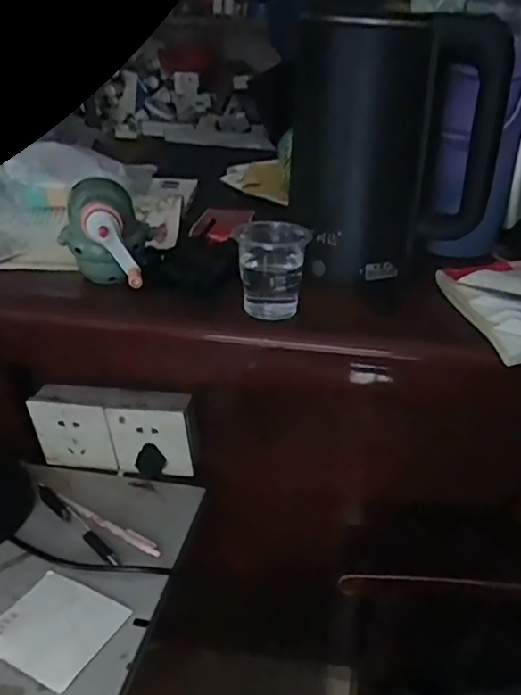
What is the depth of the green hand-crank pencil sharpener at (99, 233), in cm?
48.3
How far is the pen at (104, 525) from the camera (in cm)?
54.9
